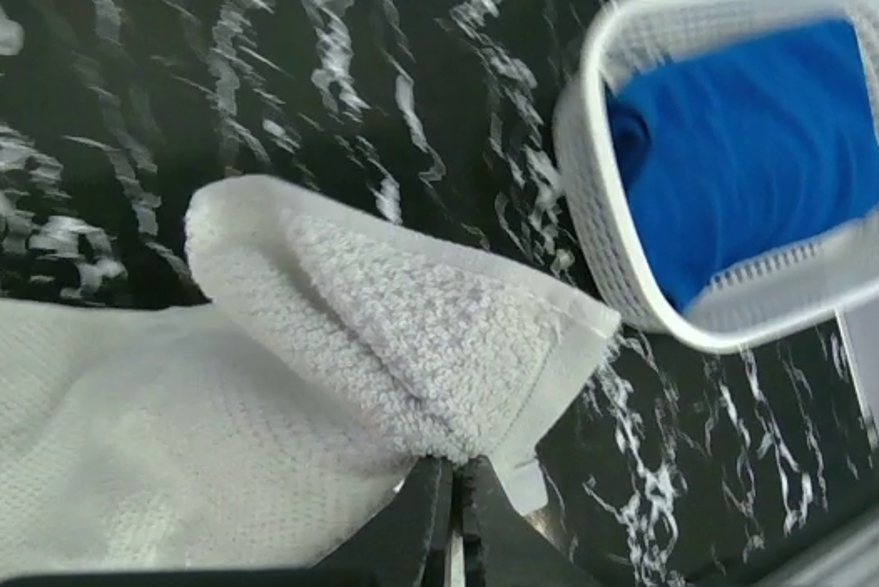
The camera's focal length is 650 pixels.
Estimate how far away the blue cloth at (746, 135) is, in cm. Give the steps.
True size ≈ 16.0 cm
Edges: (722, 49), (778, 247)
Apparent size = √((778 - 722)² + (247 - 49)²) = 206 px
Distance = focal length · true size / apparent size = 650 · 16.0 / 206 = 50.5 cm
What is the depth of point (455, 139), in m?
0.46
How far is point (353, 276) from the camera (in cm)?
14.7
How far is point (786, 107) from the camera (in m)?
0.51
